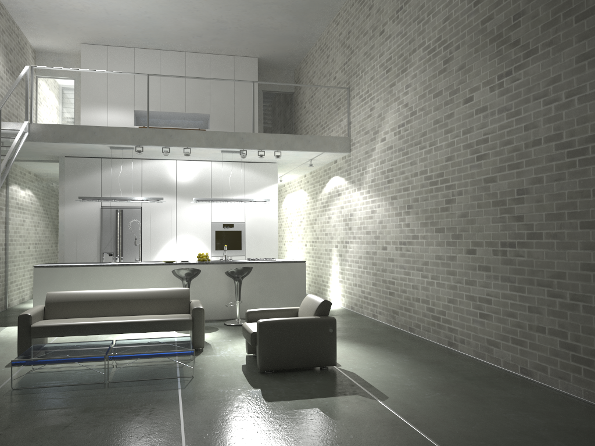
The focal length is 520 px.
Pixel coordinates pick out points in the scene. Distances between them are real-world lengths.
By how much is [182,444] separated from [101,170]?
7769 mm

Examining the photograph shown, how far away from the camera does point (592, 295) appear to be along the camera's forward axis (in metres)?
4.21

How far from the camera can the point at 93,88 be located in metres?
12.1

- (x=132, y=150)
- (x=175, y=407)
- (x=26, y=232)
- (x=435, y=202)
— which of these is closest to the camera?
(x=175, y=407)

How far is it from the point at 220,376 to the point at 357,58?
21.5 ft

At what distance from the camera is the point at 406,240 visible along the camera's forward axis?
750 centimetres

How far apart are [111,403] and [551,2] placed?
5.22 metres

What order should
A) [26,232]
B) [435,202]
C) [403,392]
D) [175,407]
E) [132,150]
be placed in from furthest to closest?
1. [26,232]
2. [132,150]
3. [435,202]
4. [403,392]
5. [175,407]

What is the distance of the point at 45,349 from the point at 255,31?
852 centimetres

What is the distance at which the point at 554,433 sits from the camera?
11.8 feet

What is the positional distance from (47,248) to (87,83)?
163 inches

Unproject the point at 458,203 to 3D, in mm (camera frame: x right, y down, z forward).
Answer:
(1925, -232, 6151)

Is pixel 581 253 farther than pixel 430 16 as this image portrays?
No

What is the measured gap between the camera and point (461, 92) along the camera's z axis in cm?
610

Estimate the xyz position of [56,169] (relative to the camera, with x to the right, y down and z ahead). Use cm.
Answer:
(-491, -110, 1051)

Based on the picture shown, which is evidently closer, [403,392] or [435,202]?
[403,392]

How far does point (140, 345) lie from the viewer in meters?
5.42

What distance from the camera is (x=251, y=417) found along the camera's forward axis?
3942 millimetres

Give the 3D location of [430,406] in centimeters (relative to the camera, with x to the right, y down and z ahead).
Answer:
(108, 149, 419)

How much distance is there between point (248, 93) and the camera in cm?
1304

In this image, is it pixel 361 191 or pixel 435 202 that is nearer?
pixel 435 202

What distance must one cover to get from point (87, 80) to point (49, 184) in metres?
3.06

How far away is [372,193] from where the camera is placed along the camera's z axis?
876 centimetres
